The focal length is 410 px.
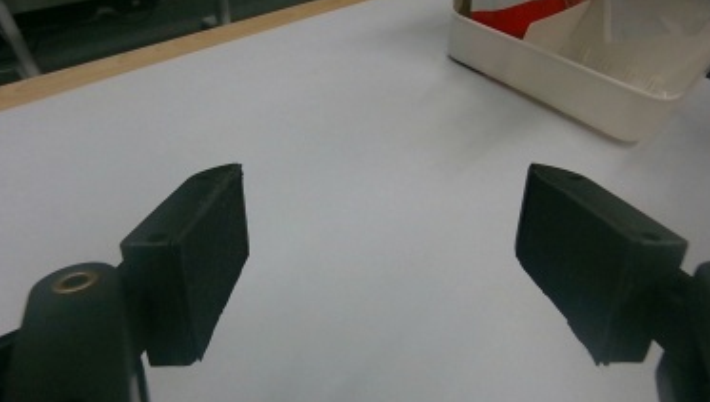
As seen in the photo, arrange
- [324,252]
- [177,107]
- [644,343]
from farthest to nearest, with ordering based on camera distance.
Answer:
[177,107]
[324,252]
[644,343]

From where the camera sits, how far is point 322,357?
207mm

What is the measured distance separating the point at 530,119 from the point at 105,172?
35.3cm

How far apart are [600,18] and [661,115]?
157 mm

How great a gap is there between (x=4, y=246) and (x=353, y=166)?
0.220m

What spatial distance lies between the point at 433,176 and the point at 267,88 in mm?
174

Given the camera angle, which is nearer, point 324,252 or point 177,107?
point 324,252

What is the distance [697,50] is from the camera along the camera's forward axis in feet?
1.272

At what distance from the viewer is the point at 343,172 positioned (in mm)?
306

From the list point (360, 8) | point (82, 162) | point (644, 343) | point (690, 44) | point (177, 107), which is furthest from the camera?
point (360, 8)

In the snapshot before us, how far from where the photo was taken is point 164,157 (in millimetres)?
301

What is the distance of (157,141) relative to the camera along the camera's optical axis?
313mm

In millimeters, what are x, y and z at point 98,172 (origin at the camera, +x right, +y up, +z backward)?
(-177, 20, -285)

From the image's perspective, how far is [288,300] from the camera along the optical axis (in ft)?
0.748

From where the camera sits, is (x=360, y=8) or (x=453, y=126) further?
(x=360, y=8)

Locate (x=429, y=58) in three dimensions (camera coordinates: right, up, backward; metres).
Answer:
(0.081, 0.155, -0.451)

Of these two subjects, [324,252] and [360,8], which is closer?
[324,252]

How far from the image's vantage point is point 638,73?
0.426m

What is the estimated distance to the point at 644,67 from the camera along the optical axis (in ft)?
1.384

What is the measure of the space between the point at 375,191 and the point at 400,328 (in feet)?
0.348

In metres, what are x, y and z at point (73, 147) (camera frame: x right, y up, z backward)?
(-0.204, 0.039, -0.300)

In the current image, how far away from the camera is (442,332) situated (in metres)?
0.222

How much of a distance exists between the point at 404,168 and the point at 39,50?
1.935m
